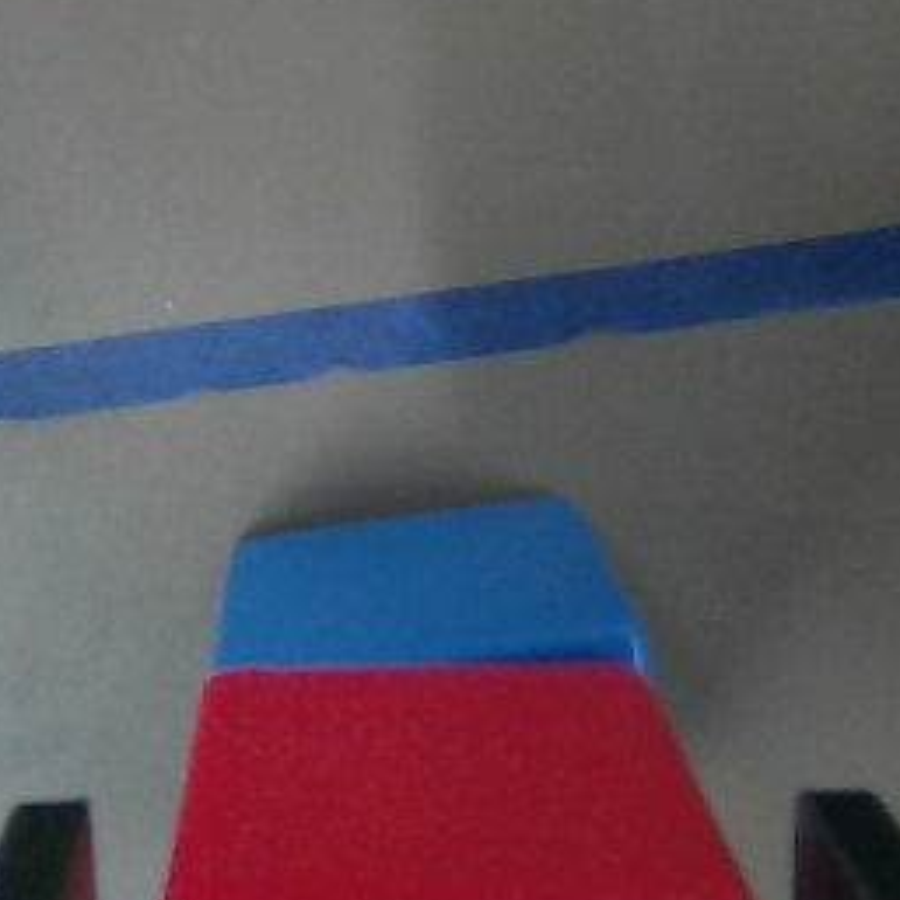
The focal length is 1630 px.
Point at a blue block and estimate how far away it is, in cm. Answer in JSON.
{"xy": [488, 583], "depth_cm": 19.6}
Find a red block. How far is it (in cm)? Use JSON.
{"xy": [457, 898], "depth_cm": 13.4}
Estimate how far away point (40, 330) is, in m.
0.221
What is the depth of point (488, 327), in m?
0.221
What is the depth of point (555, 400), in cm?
22.3
